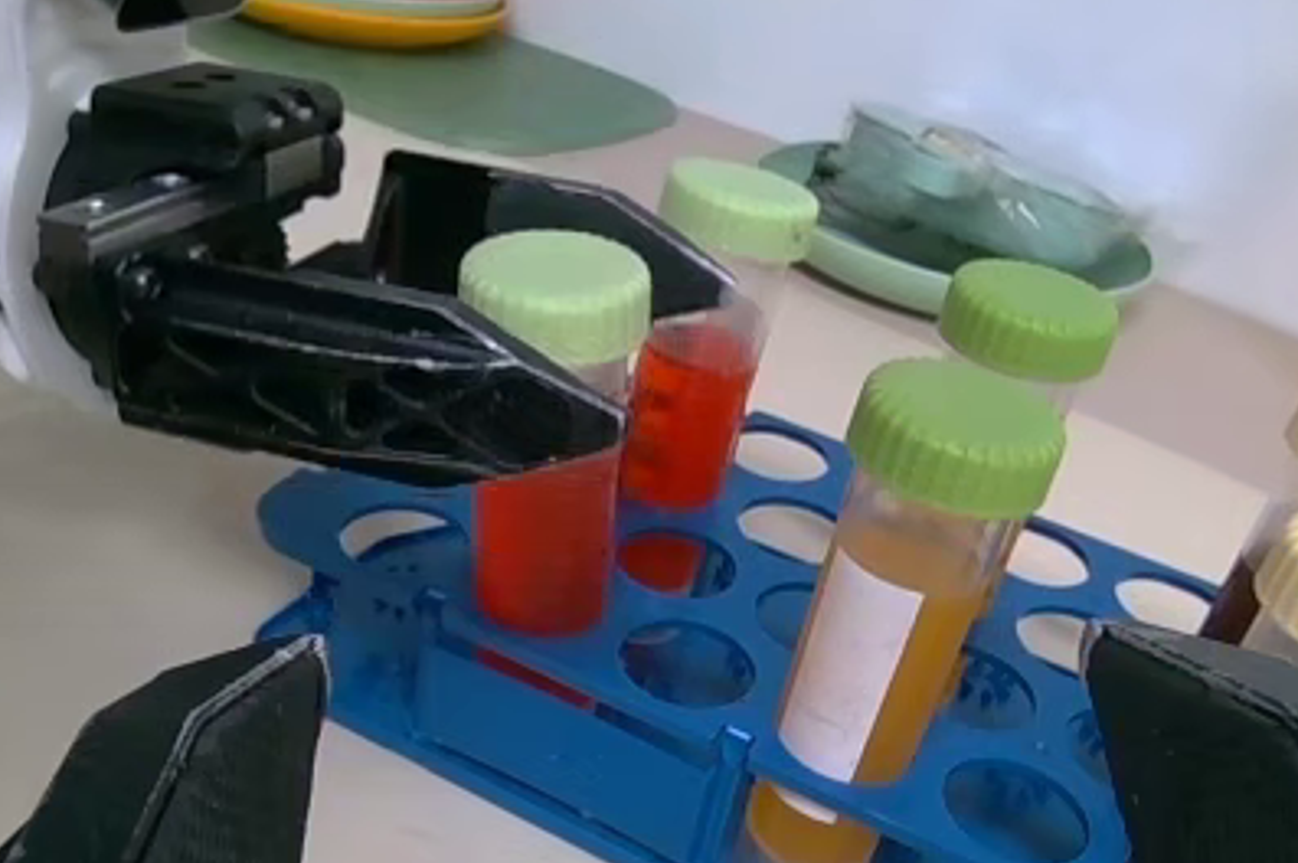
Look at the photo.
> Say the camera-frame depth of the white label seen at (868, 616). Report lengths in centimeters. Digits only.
21.2
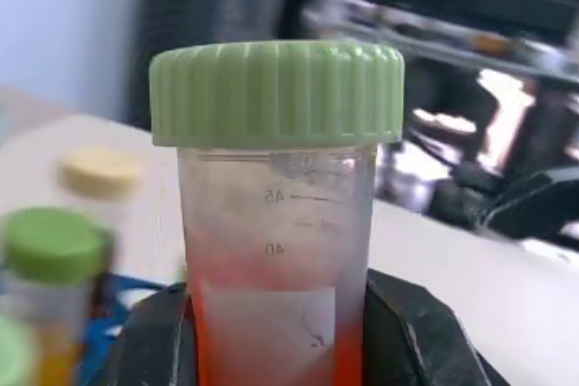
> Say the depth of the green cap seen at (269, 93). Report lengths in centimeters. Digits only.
7.4
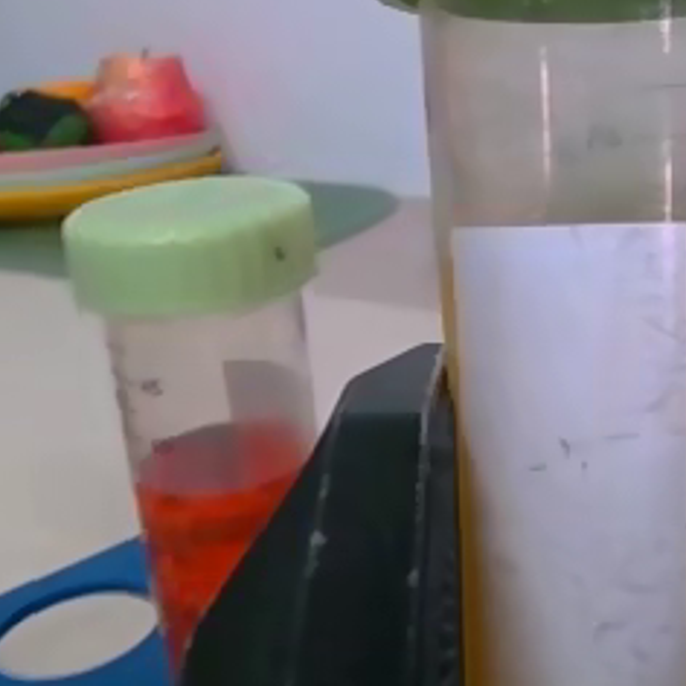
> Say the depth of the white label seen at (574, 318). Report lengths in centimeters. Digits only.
7.6
